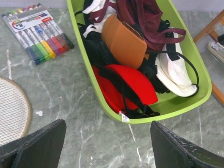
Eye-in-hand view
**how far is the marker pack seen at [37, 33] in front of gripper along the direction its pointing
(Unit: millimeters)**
~297 mm

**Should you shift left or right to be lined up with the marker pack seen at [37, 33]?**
left

